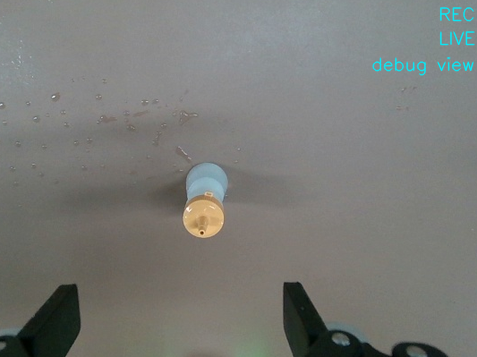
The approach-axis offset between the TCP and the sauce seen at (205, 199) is 27.9 cm.
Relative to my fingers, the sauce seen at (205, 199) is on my right.
